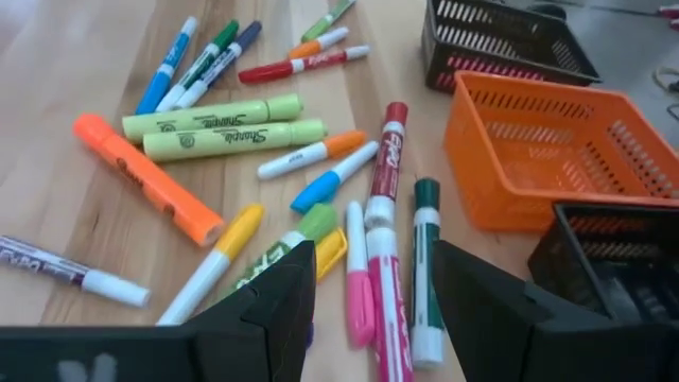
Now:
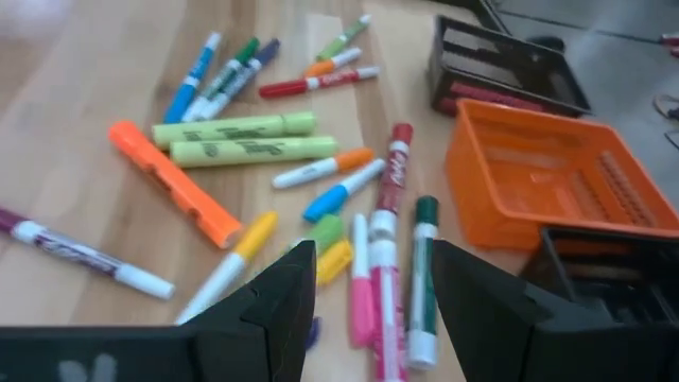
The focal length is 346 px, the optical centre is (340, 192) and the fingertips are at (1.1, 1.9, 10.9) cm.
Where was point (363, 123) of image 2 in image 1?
[354, 105]
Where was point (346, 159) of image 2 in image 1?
[336, 143]
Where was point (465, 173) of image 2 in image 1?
[466, 150]
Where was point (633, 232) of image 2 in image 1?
[654, 204]
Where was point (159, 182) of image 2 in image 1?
[130, 178]
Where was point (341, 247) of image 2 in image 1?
[334, 239]
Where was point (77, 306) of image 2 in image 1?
[43, 317]
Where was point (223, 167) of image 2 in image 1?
[202, 159]
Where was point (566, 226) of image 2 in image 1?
[580, 202]
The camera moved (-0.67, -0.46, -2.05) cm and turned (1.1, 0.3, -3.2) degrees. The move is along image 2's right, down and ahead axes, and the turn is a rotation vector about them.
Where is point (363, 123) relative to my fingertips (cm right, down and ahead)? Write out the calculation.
Same point in image 1: (354, 105)
Lens distortion: small
Without the rotation = (354, 105) rotated by (-1.1, -0.3, 3.2) degrees = (357, 113)
Disparity in y = 113 - 123 = -10 px
Pixels from centre = 113 - 192 = -79 px
Depth = (focal length * move down - pixels from centre * move ahead) / disparity = (346 * (-0.46) - (-79) * (-2.05)) / (-10) = (-159.16 - 161.95) / (-10) = -321.11 / (-10) = 32.1 cm
Right of the camera = (x - centre x) * depth / focal length = (363 - 340) * 32.1 / 346 = 2.1 cm
Down from the camera = (y - centre y) * depth / focal length = (123 - 192) * 32.1 / 346 = -6.4 cm
Offset = (right, down, depth) - fingertips = (2.1, -6.4, 32.1) - (1.1, 1.9, 10.9) = (1.0, -8.3, 21.2) cm
Between the fingers? no
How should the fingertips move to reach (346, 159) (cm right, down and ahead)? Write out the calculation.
Same point in image 1: (336, 143)
Lens distortion: small
Without the rotation = (336, 143) rotated by (-1.1, -0.3, 3.2) degrees = (337, 150)
Disparity in x = 337 - 346 = -9 px, too small to triangulate
Depth ~ 26.9 cm
Right of the camera = (x - centre x) * depth / focal length = (346 - 340) * 26.9 / 346 = 0.5 cm
Down from the camera = (y - centre y) * depth / focal length = (159 - 192) * 26.9 / 346 = -2.6 cm
Offset = (right, down, depth) - fingertips = (0.5, -2.6, 26.9) - (1.1, 1.9, 10.9) = (-0.6, -4.5, 16.0) cm
Between the fingers? no
